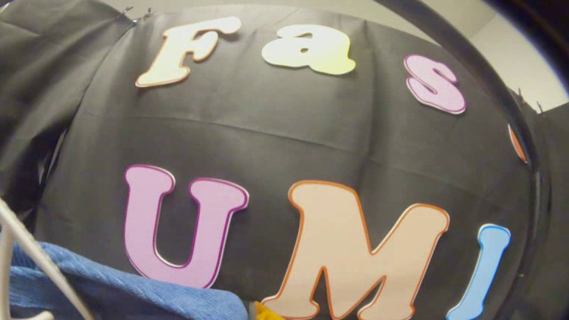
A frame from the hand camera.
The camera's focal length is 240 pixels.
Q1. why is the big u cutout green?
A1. the u cutout isn't green, it's purple.

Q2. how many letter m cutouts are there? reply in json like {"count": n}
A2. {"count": 1}

Q3. Who's farther from the camera here, the point at (136,225) or the spot at (101,290)?
A3. The point at (136,225)

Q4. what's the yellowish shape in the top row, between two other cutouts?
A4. a letter a cutout

